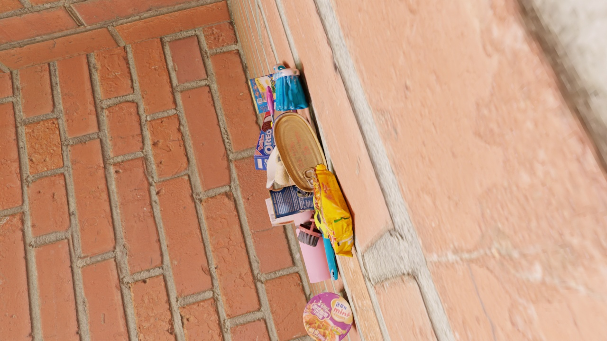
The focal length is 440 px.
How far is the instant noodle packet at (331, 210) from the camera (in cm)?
70.9
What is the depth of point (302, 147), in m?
0.756
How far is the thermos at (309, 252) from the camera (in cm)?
115.9
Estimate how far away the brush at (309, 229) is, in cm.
104.8
